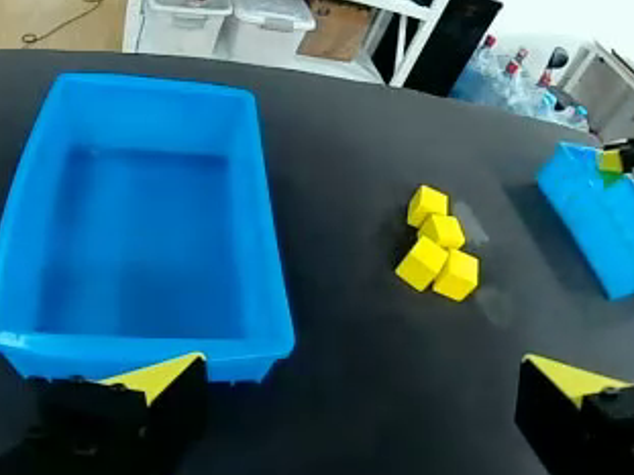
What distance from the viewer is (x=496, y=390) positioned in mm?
323

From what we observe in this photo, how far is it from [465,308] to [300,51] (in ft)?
5.013

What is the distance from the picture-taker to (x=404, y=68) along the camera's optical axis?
1676 mm

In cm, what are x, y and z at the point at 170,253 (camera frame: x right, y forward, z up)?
(-10.8, 30.4, -1.3)

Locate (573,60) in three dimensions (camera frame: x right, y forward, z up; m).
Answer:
(1.620, 2.206, 1.118)

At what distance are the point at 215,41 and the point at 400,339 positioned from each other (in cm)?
138.4

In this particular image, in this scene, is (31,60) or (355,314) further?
(31,60)

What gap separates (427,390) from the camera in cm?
30.5

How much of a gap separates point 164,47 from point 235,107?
1257mm

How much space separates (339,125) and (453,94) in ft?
5.553

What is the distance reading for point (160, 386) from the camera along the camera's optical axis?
0.284 feet

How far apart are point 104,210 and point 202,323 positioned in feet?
0.389

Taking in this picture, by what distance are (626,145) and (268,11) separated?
1.338m

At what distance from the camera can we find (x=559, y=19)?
6.621 ft

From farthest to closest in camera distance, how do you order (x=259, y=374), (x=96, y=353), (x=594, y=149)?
(x=594, y=149) > (x=259, y=374) > (x=96, y=353)

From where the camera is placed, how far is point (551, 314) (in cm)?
40.2

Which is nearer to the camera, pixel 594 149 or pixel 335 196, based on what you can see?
pixel 335 196

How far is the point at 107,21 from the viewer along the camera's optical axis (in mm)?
1653

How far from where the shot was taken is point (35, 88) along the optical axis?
35.4 centimetres

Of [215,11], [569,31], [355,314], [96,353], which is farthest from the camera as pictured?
[569,31]

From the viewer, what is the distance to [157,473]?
0.075 metres

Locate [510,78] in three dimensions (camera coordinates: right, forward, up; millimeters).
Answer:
(882, 1731, 727)
